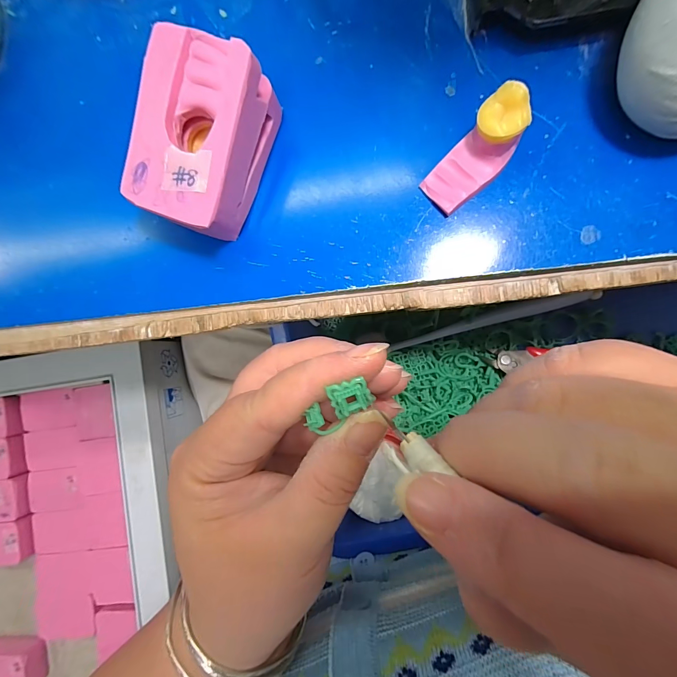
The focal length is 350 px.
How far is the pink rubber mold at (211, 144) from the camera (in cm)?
15.3
